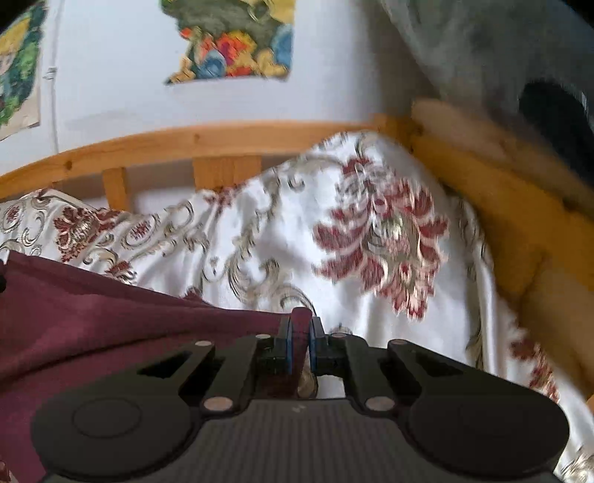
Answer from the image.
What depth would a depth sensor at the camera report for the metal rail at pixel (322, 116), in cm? I can't find the metal rail in this picture.
